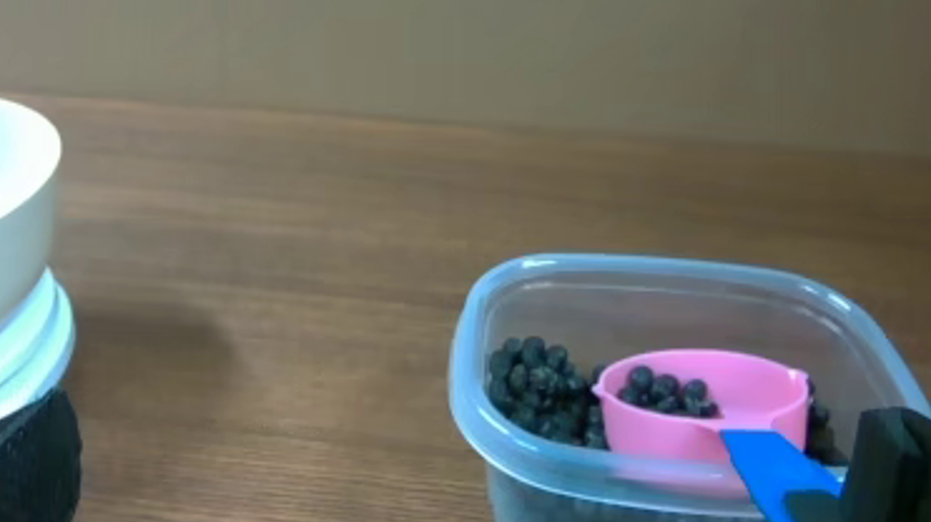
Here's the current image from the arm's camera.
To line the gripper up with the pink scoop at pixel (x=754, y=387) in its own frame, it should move 10.8 cm right and 14.7 cm down.
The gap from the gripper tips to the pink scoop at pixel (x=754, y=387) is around 25.6 cm.
